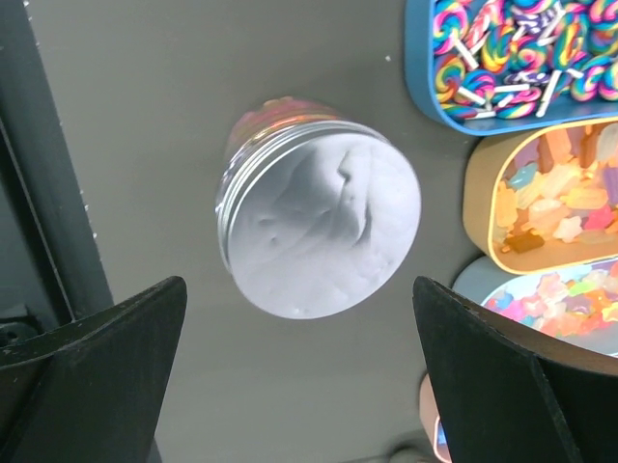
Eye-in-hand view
check: width of the round lid @ (x=324, y=222) < 5.7 centimetres?
No
Work out how far the blue tray @ (x=565, y=110) is from the camera's viewpoint. In centimeters, please.
22.9 centimetres
Between the blue tray @ (x=565, y=110) and the round lid @ (x=324, y=222), what's the distance? In centimeters, please.
18.6 centimetres
Give me the depth of the round lid @ (x=324, y=222). In centimeters, please.
14.9 centimetres
